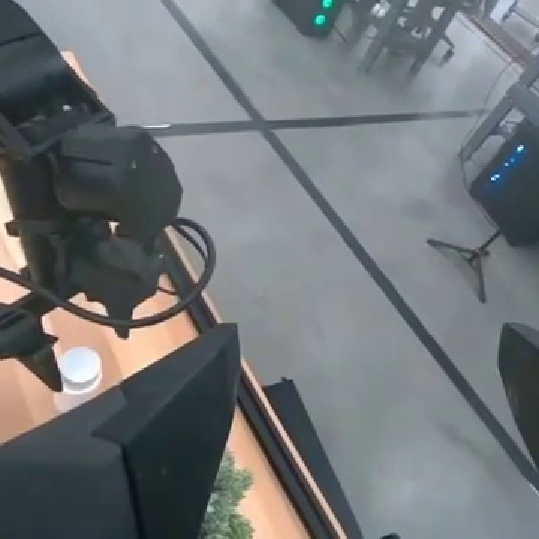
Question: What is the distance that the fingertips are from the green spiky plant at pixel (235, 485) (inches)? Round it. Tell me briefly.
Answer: The green spiky plant at pixel (235, 485) lies roughly 13 inches from the fingertips.

